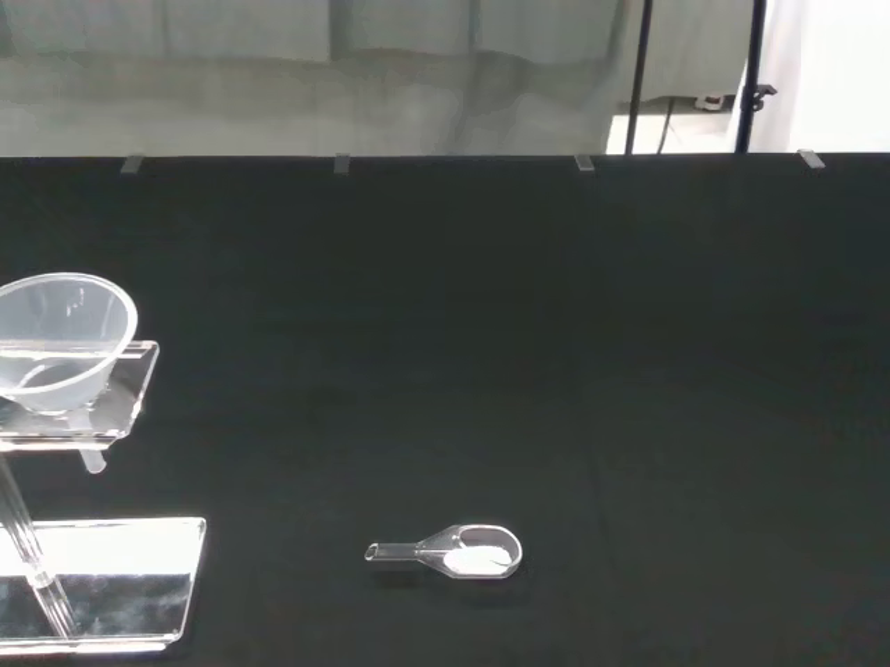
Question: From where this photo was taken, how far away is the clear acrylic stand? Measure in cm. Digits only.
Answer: 56.7

